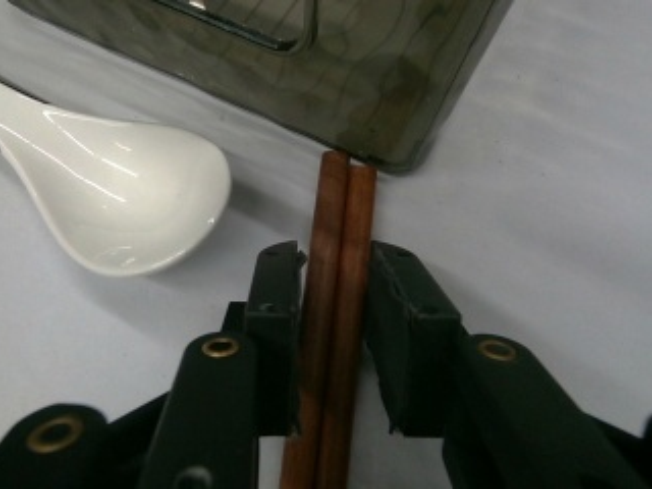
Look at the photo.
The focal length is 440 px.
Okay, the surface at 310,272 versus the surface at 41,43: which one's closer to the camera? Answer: surface at 310,272
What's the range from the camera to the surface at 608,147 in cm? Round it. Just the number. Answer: 14
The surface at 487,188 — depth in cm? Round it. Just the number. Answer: 13
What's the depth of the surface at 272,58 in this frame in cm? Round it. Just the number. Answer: 11
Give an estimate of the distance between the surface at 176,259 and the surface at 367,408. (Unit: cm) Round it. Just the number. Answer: 5
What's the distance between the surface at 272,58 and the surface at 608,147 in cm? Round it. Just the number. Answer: 10
